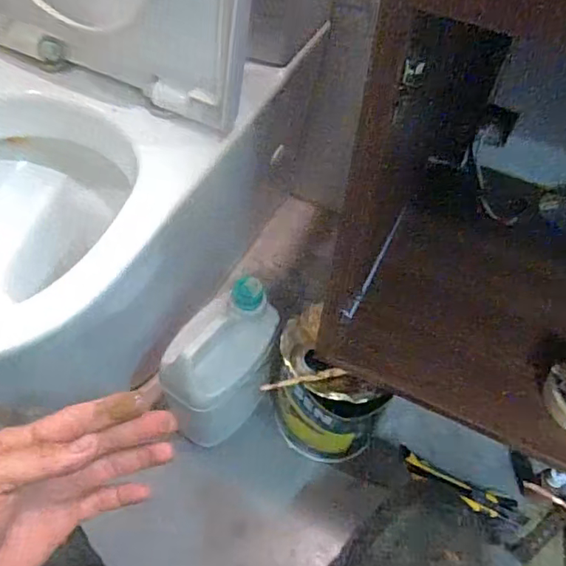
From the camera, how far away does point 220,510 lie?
0.790 m

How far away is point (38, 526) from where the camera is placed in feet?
1.064

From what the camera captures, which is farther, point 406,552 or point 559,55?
point 559,55

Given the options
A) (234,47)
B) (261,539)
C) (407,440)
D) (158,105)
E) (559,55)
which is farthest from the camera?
(407,440)

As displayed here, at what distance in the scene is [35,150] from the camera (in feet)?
2.339

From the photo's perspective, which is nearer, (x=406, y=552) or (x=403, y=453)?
(x=406, y=552)

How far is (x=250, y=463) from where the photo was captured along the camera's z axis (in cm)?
81.5

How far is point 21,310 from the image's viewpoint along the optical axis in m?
0.730

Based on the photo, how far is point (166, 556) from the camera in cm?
75.3

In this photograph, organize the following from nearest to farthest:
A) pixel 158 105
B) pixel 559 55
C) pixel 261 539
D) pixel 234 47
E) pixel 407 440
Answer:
pixel 234 47, pixel 158 105, pixel 559 55, pixel 261 539, pixel 407 440

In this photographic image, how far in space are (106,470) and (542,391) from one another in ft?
1.633

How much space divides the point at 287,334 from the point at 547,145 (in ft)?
1.466

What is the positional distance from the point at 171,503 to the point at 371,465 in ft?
0.964

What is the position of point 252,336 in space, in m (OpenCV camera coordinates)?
(-0.041, 0.071, 0.720)

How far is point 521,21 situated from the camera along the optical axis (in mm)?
719

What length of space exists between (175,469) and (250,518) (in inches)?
5.13

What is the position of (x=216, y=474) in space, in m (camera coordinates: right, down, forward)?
(-0.099, 0.284, 0.805)

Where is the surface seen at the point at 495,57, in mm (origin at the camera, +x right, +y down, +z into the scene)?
(293, -311, 750)

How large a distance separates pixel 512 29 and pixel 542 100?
0.337 ft

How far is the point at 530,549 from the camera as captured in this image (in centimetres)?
74.9

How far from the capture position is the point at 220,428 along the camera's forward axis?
32.42 inches

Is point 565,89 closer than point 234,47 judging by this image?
No

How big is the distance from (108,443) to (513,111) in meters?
0.697
